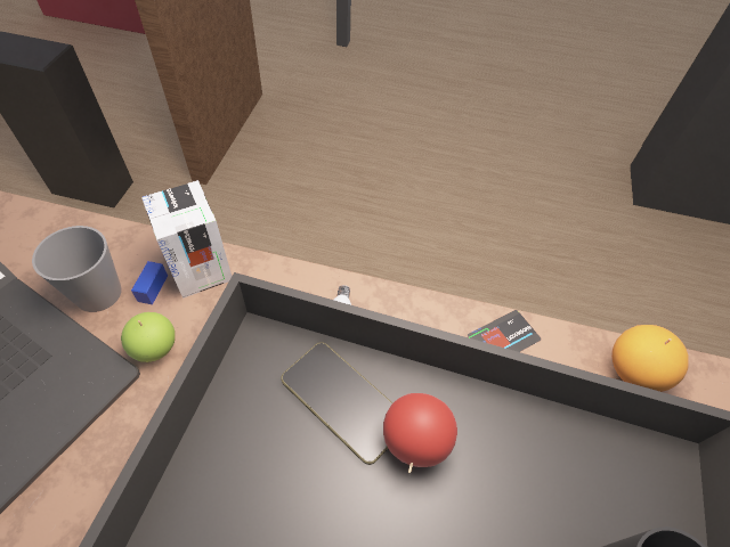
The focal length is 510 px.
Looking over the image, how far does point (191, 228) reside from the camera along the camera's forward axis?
0.601 meters

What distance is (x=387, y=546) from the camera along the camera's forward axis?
52.4cm

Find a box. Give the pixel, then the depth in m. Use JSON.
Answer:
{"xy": [188, 237], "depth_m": 0.610}

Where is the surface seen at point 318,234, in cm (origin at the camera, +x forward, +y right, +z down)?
(160.4, -14.6, -12.4)

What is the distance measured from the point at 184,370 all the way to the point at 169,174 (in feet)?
4.402

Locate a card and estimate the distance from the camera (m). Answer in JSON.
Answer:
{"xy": [508, 333], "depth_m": 0.681}

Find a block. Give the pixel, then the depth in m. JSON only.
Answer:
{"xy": [149, 283], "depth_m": 0.667}

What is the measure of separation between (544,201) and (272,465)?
4.747 ft

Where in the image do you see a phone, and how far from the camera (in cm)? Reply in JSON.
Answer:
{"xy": [340, 400], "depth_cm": 60.5}

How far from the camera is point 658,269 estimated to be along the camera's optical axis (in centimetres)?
158.3

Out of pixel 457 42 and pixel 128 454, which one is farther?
pixel 457 42

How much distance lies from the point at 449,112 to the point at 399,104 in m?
0.200

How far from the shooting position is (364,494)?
1.813 ft

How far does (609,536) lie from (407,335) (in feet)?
0.983

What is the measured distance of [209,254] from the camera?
64.9cm

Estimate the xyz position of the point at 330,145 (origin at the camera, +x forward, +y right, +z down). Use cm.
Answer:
(185.2, -12.7, -46.8)

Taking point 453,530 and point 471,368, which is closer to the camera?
point 453,530

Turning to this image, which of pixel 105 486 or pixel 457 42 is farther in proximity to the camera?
pixel 457 42

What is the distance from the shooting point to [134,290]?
66.0 centimetres

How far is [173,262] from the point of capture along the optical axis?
0.630 meters

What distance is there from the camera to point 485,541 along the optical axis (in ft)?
1.740
